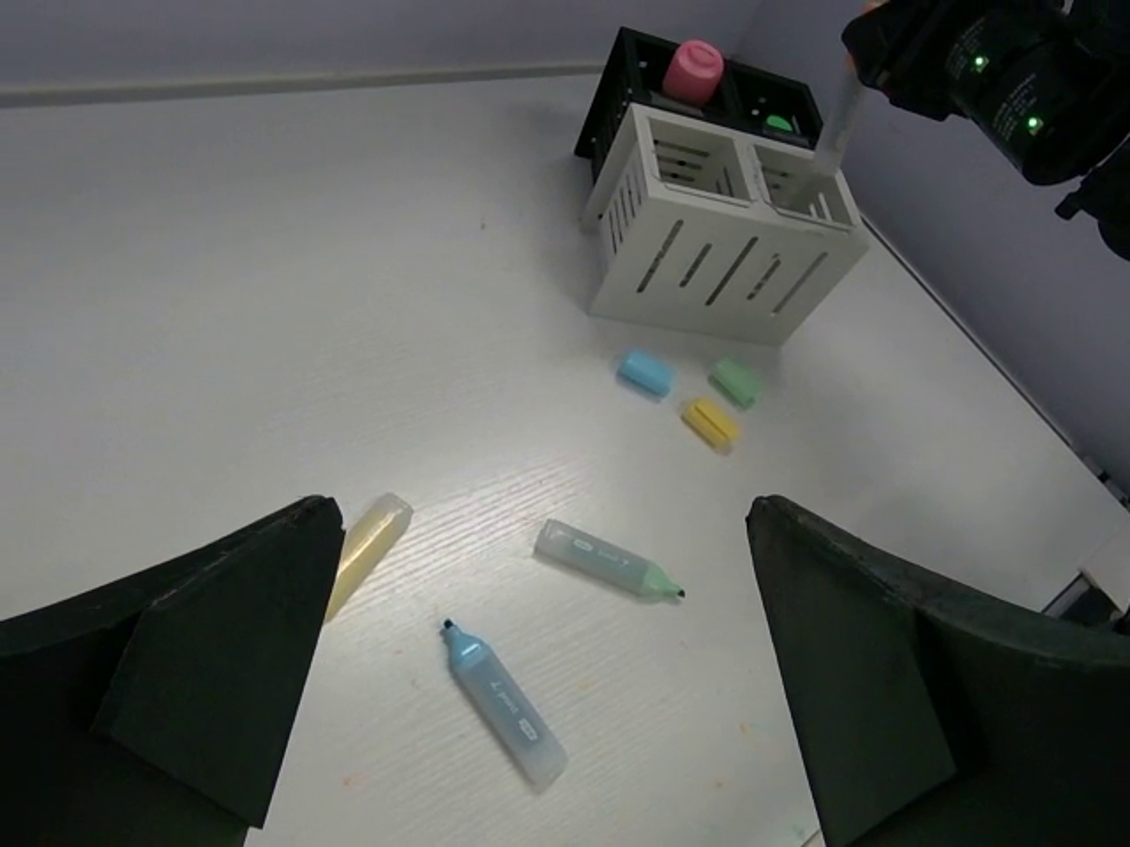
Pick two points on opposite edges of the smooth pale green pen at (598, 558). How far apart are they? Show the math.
Actual span: about 10.3 cm
Endpoints: (541, 534), (684, 595)
Apparent span = sqrt((684 - 541)^2 + (595 - 534)^2) = 155 px
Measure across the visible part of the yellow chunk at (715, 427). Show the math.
Actual span: about 4.4 cm
Endpoints: (690, 404), (732, 442)
Apparent span = sqrt((732 - 690)^2 + (442 - 404)^2) = 57 px
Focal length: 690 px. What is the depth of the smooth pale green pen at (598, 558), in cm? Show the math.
Distance from the camera = focal length * actual span / apparent span = 690 * 10.3 / 155 = 45.9 cm
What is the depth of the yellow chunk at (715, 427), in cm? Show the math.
Distance from the camera = focal length * actual span / apparent span = 690 * 4.4 / 57 = 53.3 cm
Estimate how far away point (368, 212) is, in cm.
55.4
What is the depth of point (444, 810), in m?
0.353
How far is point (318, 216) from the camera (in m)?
0.534
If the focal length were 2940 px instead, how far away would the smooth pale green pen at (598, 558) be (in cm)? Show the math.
Distance from the camera = focal length * actual span / apparent span = 2940 * 10.3 / 155 = 195.4 cm
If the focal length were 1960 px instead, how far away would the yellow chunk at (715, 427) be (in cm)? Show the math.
Distance from the camera = focal length * actual span / apparent span = 1960 * 4.4 / 57 = 151.3 cm
